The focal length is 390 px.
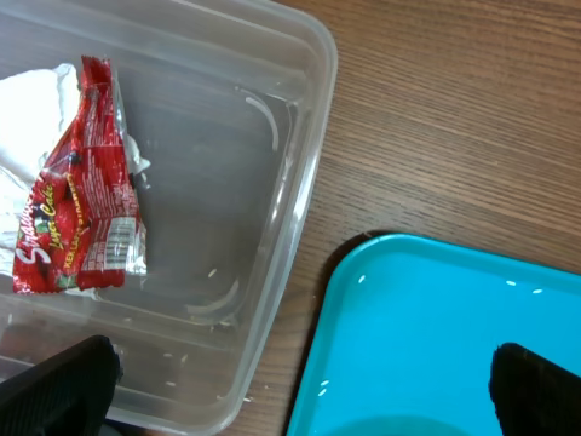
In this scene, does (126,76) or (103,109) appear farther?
(126,76)

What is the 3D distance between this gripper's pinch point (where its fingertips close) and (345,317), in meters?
0.179

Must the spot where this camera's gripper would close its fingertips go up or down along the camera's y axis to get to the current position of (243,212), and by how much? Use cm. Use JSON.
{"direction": "up", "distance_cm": 3.8}

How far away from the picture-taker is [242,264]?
267mm

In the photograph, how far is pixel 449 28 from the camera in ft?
0.862

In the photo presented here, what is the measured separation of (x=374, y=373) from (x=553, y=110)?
0.726 feet

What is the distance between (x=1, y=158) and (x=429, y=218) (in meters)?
0.272

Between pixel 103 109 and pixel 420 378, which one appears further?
pixel 420 378

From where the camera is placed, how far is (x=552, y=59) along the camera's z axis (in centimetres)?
26.3

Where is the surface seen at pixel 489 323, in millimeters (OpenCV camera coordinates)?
(139, 74, 268)

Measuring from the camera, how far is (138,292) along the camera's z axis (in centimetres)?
26.9

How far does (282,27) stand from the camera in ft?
0.539

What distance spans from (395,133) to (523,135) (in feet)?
0.297

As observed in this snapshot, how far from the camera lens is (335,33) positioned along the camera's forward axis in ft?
0.863

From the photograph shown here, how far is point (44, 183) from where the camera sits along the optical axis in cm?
21.4

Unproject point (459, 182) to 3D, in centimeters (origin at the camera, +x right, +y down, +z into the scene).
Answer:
(11.7, -2.5, 26.7)

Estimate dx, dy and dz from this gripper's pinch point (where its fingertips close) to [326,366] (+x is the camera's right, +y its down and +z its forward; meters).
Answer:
(0.022, 0.068, 0.174)

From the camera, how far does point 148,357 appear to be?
27.2 cm

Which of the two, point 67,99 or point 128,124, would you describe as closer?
point 67,99

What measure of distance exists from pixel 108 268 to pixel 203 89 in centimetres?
13.0

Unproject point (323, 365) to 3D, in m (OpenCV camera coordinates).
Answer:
(0.023, 0.101, 0.269)

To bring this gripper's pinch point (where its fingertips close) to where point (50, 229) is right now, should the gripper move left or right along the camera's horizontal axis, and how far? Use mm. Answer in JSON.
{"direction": "left", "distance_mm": 134}

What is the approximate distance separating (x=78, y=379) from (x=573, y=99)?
1.062 feet

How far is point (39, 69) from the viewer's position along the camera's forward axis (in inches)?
10.34

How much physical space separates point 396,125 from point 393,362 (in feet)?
0.536
